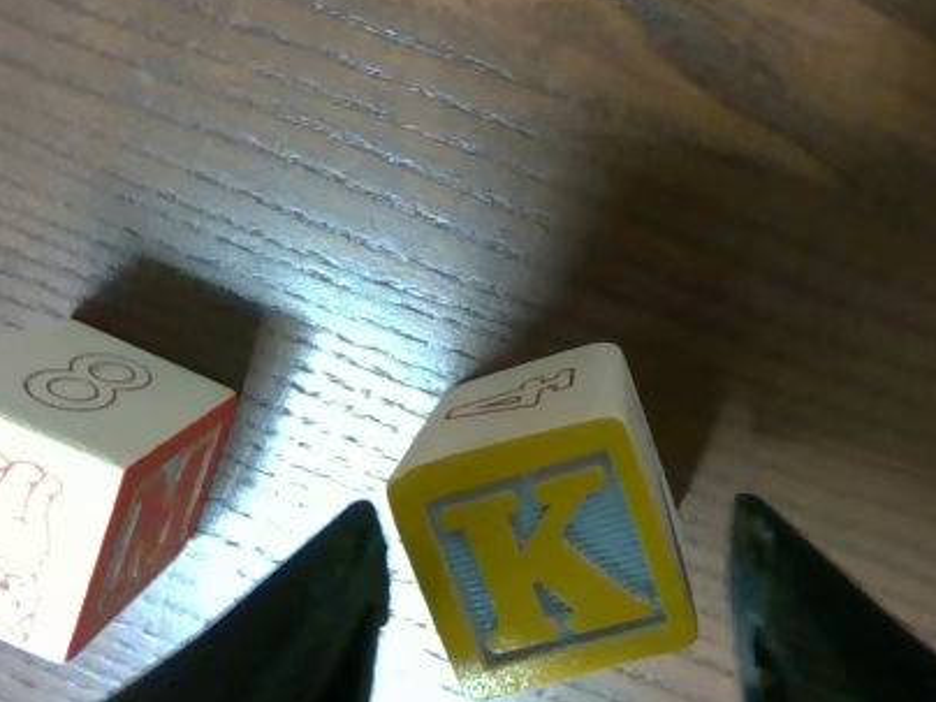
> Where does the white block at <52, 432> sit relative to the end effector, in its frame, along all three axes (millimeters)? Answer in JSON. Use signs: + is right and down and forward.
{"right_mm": -58, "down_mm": -18, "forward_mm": 1}
